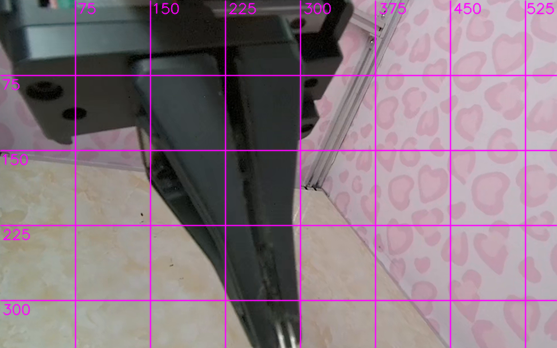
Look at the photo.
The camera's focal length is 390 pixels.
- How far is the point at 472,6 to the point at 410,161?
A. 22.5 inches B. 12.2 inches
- B
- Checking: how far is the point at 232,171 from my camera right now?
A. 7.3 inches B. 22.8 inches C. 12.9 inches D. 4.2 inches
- D
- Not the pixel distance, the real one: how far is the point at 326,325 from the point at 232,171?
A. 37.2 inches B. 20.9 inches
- B
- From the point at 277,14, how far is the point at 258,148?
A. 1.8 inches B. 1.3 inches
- A
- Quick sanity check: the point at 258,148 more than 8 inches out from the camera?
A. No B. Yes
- A
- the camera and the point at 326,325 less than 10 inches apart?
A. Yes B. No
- B
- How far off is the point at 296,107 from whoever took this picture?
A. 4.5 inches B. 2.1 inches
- A
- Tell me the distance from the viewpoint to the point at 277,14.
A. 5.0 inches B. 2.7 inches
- A
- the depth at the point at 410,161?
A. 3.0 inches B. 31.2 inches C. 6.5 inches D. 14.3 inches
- B
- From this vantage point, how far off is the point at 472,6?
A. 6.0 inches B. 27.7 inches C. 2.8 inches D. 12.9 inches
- B
